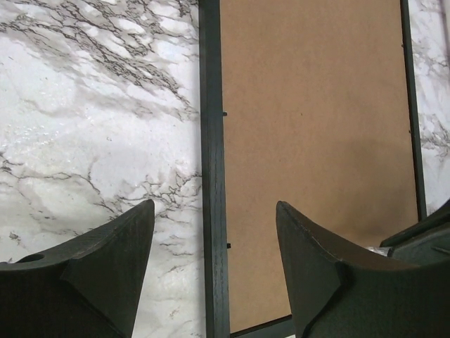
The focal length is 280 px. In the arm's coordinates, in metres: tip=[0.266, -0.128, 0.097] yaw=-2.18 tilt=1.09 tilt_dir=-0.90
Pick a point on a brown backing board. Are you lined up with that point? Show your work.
Brown backing board: at (318, 137)
Going straight down, the gripper lands at: (167, 209)
Error right in the image ≈ 0.160 m
Error up in the image ≈ 0.078 m
Image right, in the arm's axes = (cos(yaw), sin(yaw)) = (cos(-2.18), sin(-2.18)) = (-0.572, -0.820)
Image up, in the arm's axes = (-sin(yaw), cos(yaw)) = (0.820, -0.572)
Move = error right × image right + error up × image up = 0.160 × (-0.572, -0.820) + 0.078 × (0.820, -0.572) = (-0.028, -0.176) m
New position = tip + move = (0.266, -0.128) + (-0.028, -0.176) = (0.238, -0.304) m
Length of the move = √((-0.028)² + (-0.176)²) = 0.178 m
Lined up (within 0.02 m)? 0.178 ≥ 0.02, so no
